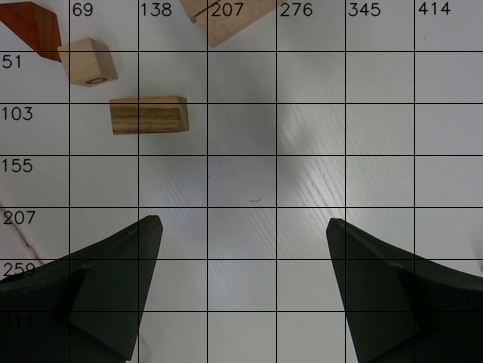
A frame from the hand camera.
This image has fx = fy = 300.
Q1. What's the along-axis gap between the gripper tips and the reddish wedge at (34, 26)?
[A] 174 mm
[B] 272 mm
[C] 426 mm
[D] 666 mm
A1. A

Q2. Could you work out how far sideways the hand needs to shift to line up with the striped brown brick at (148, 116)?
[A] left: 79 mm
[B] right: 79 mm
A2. A

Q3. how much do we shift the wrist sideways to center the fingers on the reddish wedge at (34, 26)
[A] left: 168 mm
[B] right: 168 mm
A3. A

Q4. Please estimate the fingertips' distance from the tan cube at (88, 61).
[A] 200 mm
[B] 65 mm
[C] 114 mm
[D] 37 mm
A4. A

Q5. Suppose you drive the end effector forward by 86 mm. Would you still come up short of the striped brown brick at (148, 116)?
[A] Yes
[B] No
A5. A

